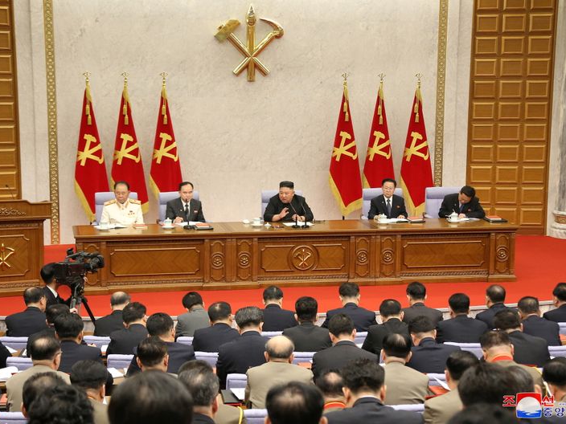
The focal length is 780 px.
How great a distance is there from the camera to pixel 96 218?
31.0 ft

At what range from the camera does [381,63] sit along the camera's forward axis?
11.6 metres

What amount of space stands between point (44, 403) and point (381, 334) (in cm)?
341

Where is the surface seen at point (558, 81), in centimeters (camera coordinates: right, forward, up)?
(417, 1186, 198)

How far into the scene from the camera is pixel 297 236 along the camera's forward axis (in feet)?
28.5

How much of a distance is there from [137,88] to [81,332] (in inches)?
260

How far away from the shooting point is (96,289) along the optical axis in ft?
27.1

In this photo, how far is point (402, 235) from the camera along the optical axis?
8.88 meters

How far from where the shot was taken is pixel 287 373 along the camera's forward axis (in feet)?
13.9

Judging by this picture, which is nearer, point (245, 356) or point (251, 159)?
point (245, 356)

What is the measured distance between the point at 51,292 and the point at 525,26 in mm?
8423

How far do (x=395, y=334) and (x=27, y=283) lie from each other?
4.99 metres

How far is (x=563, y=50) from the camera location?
1176cm

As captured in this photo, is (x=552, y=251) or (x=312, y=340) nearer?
(x=312, y=340)

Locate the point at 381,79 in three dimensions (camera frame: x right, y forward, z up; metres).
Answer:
(1.47, 11.64, 1.97)

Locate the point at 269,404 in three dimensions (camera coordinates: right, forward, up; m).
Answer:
(-0.04, 2.47, -0.61)

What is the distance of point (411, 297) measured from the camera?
21.0 feet

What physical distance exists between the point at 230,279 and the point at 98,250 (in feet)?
4.82

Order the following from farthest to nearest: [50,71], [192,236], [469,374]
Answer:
[50,71] > [192,236] > [469,374]

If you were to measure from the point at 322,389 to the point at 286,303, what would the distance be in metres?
4.41

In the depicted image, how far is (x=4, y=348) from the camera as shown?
527cm

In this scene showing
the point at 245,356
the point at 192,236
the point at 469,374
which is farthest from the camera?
the point at 192,236
